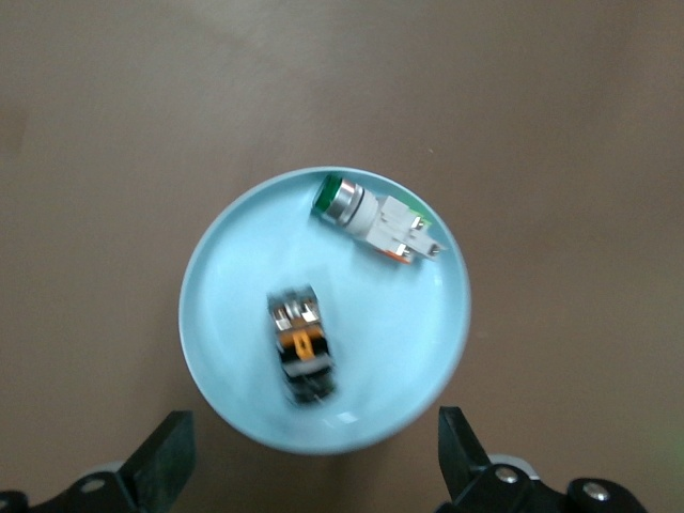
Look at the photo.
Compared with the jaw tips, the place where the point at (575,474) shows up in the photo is lower.
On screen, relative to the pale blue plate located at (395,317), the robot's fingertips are lower.
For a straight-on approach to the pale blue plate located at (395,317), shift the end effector 1.8 in right and 0.4 in up.
